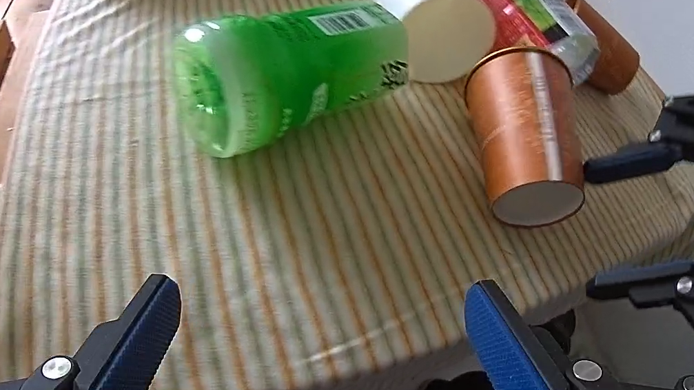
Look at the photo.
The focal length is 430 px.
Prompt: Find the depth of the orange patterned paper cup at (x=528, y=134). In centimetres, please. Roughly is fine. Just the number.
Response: 20

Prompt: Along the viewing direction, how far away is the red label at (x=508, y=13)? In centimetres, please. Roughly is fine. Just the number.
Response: 27

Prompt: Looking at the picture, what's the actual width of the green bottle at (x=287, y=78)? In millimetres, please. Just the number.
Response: 57

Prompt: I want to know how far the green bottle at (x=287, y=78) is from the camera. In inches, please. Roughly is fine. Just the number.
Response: 7

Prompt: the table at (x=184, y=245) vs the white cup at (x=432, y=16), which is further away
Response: white cup

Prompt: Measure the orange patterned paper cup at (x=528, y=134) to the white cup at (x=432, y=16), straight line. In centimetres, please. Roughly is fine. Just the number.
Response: 10

